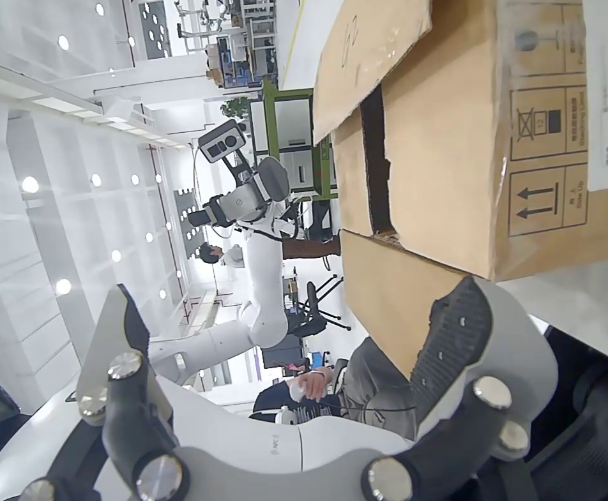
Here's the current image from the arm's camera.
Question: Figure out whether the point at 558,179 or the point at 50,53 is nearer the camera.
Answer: the point at 558,179

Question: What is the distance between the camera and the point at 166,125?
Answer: 21.0 feet

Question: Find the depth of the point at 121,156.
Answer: 18.3 feet

